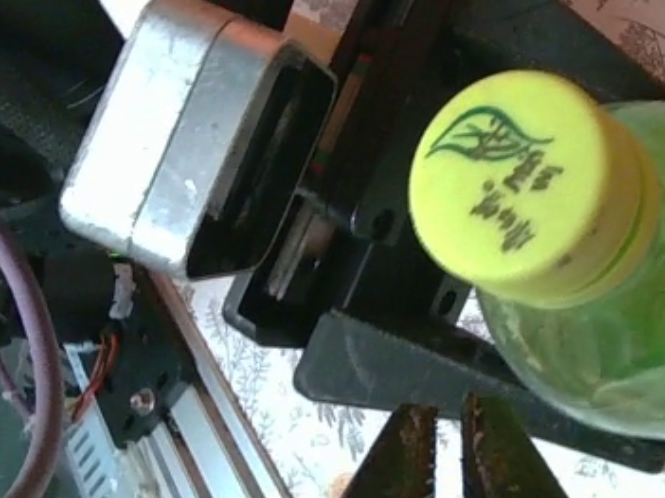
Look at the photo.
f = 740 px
Which side of the yellow-green cap at x=533, y=190, right or left, should a spoon go if it must sit between the yellow-green cap at x=533, y=190 and the bottle at x=650, y=262 in the picture? Answer: Right.
Is the yellow-green cap at x=533, y=190's center x pixel coordinate less than the bottle at x=650, y=262's? Answer: Yes.
